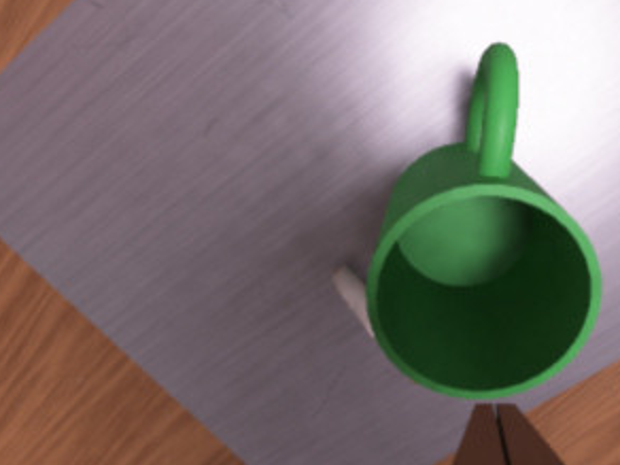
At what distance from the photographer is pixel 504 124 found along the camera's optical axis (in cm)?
12.8

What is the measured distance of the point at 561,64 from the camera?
18.6cm

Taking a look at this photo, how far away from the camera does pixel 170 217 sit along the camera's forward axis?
244 mm

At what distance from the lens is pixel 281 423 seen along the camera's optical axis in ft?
0.880

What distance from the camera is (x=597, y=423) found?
0.748 ft

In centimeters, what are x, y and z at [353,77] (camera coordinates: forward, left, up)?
(20.7, -2.0, 6.3)

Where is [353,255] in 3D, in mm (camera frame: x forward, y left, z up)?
(230, -22, -11)

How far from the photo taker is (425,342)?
0.164 metres

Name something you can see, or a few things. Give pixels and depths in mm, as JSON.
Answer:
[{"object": "mug", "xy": [480, 260], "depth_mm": 213}]

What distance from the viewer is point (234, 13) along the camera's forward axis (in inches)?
8.32

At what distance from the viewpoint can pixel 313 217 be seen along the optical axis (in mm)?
229
